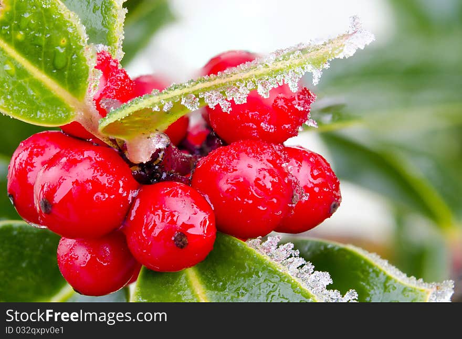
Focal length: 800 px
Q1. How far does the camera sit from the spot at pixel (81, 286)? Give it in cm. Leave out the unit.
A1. 7

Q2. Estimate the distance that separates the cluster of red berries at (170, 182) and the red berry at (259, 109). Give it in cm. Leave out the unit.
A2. 1

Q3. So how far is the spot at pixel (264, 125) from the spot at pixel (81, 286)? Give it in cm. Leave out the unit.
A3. 2

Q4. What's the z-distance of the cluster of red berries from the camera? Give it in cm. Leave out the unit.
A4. 7

